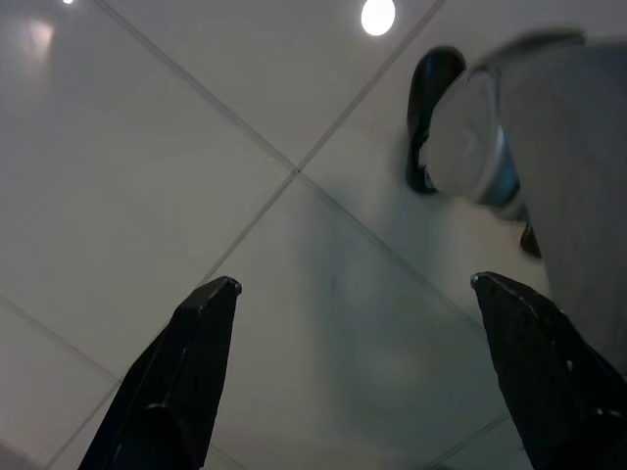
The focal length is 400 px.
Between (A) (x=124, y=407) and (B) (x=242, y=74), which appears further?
(B) (x=242, y=74)

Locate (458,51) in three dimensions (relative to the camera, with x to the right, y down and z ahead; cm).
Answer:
(19.4, -24.8, 54.2)

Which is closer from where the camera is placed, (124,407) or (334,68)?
(124,407)

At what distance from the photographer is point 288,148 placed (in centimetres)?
61.9

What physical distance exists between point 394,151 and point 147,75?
1.309ft

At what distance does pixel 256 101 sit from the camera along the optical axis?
60.8cm

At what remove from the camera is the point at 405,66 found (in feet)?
1.84

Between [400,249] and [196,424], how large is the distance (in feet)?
1.92

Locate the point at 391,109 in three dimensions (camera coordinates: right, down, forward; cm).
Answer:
(10.8, -18.1, 58.2)

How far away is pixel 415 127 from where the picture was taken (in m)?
0.53

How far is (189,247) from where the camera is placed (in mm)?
678

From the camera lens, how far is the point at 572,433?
6.9cm

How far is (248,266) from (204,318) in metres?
0.60

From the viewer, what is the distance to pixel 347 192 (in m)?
0.63

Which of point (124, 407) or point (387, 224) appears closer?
point (124, 407)

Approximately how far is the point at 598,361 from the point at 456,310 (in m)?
0.62

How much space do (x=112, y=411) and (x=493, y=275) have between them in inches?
3.57

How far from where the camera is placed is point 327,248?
0.65 m

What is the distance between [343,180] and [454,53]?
232 mm

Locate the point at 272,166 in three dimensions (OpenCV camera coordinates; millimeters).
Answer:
(-70, -103, 622)

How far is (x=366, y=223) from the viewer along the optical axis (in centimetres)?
63.6
